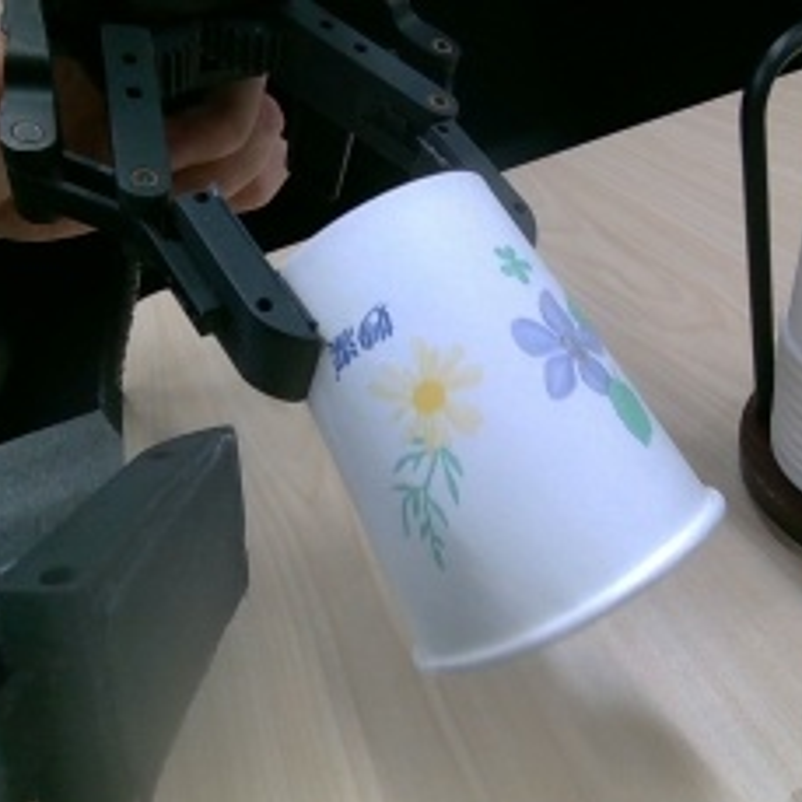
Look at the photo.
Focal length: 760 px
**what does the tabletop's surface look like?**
it has a pale wood-grain pattern.

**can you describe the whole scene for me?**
a black mechanical gripper is holding a white paper cup with a floral print, tilted upside down above a light wood-grain table. a person's hand is visible behind the gripper, and part of another dark gripper jaw sticks in at the lower left. on the right edge there's a dark holder with something white and ridged inside, probably stacked cups.

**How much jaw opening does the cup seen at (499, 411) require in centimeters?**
6

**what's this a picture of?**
a black gripper holding a tilted, flower-printed paper cup over a wooden-looking table.

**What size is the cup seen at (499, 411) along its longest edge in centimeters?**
8

